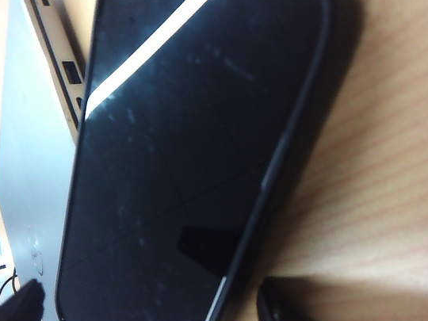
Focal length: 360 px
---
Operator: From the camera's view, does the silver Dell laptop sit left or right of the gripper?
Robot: left
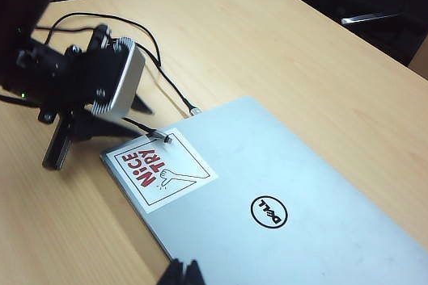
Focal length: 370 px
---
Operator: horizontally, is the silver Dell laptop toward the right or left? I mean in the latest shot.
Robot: right
